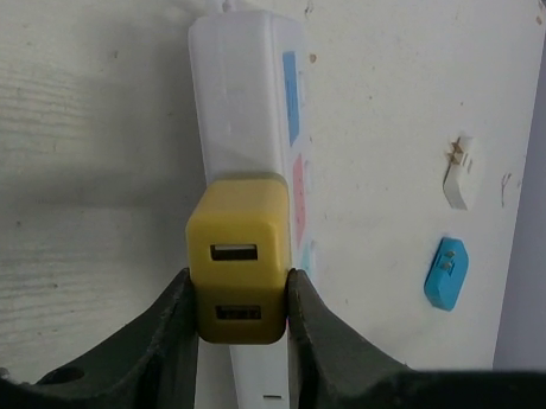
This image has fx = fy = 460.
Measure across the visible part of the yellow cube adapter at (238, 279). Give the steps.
True size ≈ 5.0 cm
Opposite edges: (238, 179), (238, 343)
Size in pixels = 343 - 179 = 164 px
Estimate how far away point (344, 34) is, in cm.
29.0
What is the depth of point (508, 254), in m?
0.668
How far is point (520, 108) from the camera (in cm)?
61.4
